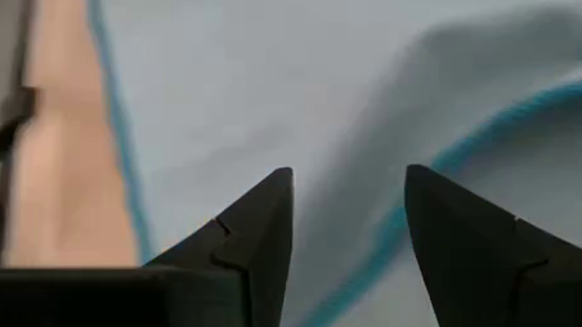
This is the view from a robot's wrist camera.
how far to the light blue towel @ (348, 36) from the fingertips
[inches] Roughly is fine.
3 inches
